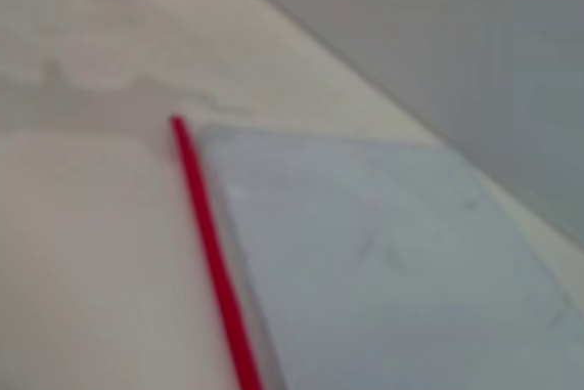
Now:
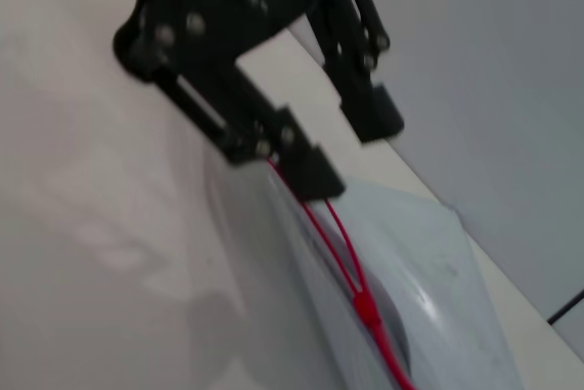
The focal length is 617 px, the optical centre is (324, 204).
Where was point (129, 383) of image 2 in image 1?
[222, 357]
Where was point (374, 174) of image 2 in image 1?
[408, 144]
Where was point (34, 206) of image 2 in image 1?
[101, 204]
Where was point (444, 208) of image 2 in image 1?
[480, 169]
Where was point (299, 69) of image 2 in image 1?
[317, 54]
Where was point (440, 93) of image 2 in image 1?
[462, 57]
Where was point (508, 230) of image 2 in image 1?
[549, 181]
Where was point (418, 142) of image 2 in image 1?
[446, 109]
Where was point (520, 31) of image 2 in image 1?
out of view
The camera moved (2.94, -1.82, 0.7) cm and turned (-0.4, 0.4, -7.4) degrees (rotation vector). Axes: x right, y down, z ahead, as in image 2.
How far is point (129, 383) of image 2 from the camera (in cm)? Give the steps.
Match in image 1: (222, 357)
Lens distortion: small
Without the rotation = (222, 357) rotated by (0.4, -0.4, 7.4) degrees = (199, 338)
Shift in x = 199 − 129 = 70 px
Pixels from centre = 199 − 324 = -125 px
Depth = (focal length × move right − pixels from centre × move ahead) ÷ shift = (617 × 2.94 − (-125) × 0.7) ÷ 70 = (1813.98 − (-87.5)) ÷ 70 = 1901.48 ÷ 70 = 27.2 cm
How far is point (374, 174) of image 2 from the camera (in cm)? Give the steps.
Match in image 1: (408, 144)
Lens distortion: small
Without the rotation = (408, 144) rotated by (0.4, -0.4, 7.4) degrees = (411, 151)
Shift in x = 411 − 374 = 37 px
Pixels from centre = 411 − 324 = 87 px
Depth = (focal length × move right − pixels from centre × move ahead) ÷ shift = (617 × 2.94 − 87 × 0.7) ÷ 37 = (1813.98 − 60.9) ÷ 37 = 1753.08 ÷ 37 = 47.4 cm
